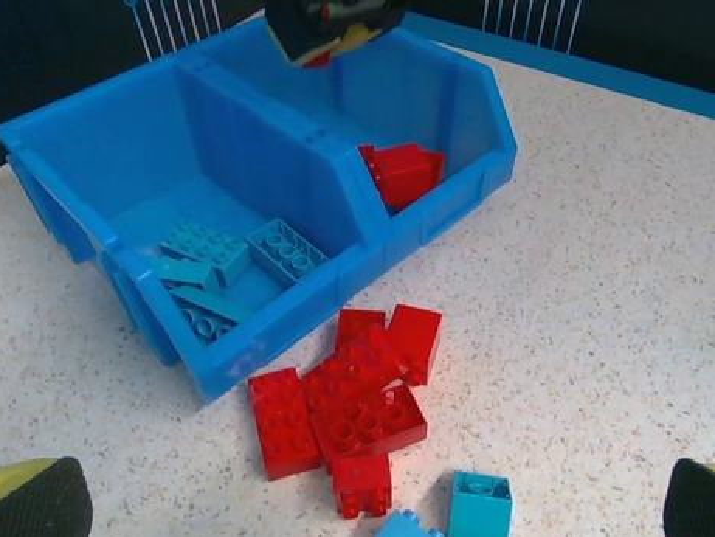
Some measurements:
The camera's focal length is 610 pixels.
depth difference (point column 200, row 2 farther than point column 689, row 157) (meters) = 0.16
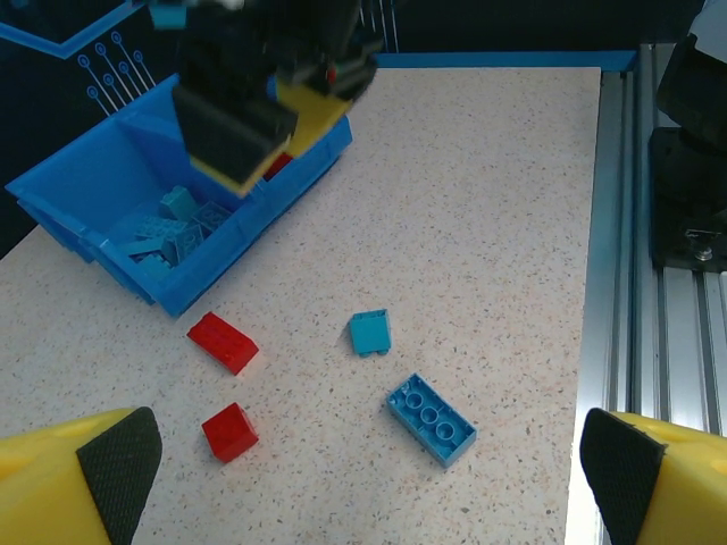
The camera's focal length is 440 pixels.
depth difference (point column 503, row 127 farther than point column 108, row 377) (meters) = 0.13
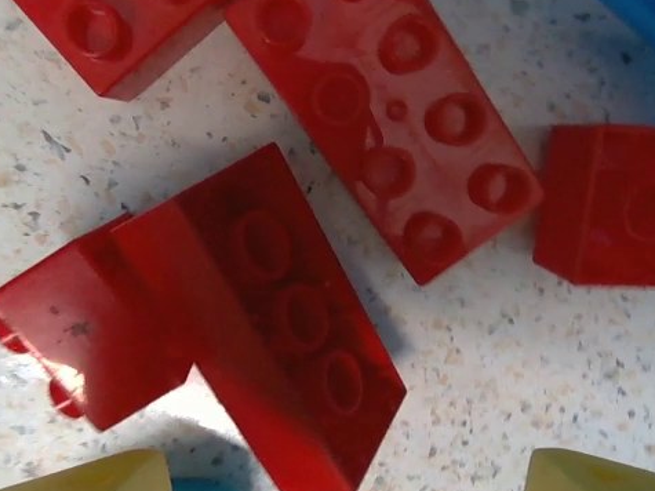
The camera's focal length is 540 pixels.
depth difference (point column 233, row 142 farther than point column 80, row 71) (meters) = 0.02
